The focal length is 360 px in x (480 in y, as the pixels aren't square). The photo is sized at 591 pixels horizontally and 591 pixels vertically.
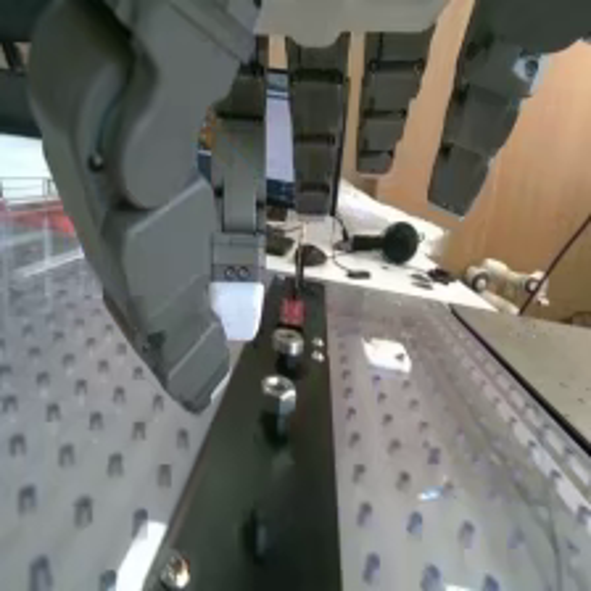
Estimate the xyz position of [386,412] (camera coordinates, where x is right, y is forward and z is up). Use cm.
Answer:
(6.1, 25.2, -6.2)

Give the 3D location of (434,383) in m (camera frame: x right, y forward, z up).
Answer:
(0.112, 0.300, -0.056)

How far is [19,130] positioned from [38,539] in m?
1.37

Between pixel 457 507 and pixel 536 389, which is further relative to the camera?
pixel 536 389

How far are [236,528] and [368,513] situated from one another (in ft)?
0.21

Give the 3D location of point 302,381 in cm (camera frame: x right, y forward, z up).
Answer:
(0.2, 25.7, -4.6)

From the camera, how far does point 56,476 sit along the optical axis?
165mm

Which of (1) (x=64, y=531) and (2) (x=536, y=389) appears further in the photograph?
(2) (x=536, y=389)

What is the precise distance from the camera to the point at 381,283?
2.924 ft

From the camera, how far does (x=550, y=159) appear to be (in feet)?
8.50

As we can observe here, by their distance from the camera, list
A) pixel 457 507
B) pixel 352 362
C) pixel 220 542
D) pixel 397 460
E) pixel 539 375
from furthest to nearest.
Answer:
pixel 539 375 > pixel 352 362 > pixel 397 460 > pixel 457 507 > pixel 220 542

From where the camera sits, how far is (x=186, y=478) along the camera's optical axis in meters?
0.17

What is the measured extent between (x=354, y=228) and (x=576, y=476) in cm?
104.4

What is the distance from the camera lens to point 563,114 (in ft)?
8.32

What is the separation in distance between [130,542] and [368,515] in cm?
10.5

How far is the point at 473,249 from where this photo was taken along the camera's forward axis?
105.71 inches

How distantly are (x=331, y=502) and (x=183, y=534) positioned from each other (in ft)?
0.21

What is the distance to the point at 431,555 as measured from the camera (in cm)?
15.9

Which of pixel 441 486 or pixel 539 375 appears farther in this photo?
pixel 539 375

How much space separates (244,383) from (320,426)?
2.28 inches

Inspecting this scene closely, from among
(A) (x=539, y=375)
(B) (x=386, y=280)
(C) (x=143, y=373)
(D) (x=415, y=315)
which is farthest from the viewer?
(B) (x=386, y=280)

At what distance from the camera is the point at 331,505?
16.3 cm

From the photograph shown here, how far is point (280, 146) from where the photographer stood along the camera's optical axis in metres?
1.16
